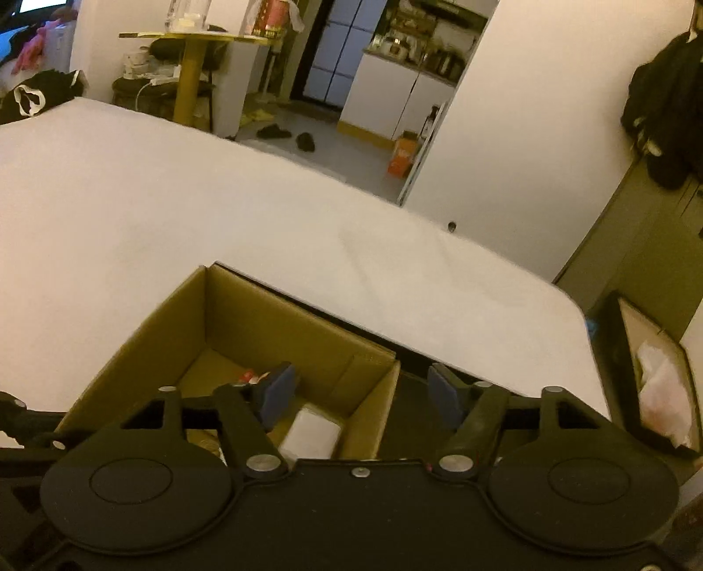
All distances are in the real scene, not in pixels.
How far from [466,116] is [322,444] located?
1.352 meters

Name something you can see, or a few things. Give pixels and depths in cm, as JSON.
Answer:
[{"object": "charger", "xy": [312, 433], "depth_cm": 20.8}]

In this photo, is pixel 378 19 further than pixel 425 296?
Yes

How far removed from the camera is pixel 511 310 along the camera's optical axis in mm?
469

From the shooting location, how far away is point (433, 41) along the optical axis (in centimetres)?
206.1

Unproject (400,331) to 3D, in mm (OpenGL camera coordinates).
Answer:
(43, -46, -361)

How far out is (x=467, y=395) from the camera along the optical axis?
91mm

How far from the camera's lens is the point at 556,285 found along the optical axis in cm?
143.9

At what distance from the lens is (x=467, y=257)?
54.6 centimetres

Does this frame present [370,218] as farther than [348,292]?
Yes

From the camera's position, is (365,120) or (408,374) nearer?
(408,374)

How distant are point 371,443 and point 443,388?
0.249 feet

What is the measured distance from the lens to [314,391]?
23.7 centimetres

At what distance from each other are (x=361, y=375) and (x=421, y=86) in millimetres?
2420

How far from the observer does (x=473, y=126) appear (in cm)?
118.7

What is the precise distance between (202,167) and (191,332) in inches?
15.46

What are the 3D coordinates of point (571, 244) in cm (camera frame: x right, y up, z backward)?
(101.5, 22.4, -134.1)

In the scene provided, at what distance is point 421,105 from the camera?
2115 millimetres
